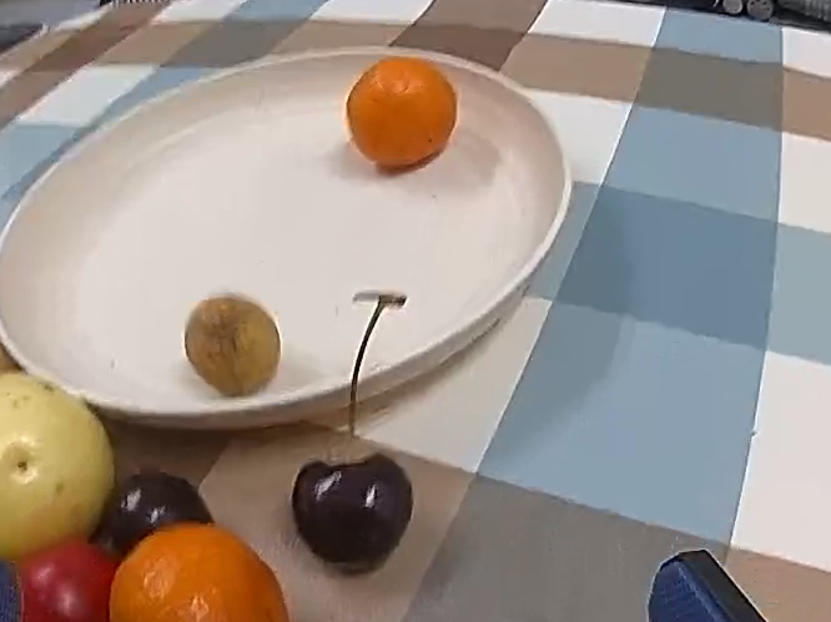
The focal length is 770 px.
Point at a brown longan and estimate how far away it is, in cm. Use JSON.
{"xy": [228, 343], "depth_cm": 22.5}
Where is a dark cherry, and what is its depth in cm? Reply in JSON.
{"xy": [353, 504], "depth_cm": 17.9}
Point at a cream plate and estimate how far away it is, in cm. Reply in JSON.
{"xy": [177, 208], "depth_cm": 31.9}
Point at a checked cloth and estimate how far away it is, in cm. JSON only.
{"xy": [676, 254], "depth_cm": 25.1}
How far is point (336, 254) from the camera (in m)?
0.277
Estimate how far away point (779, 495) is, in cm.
17.8
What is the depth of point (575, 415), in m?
0.212
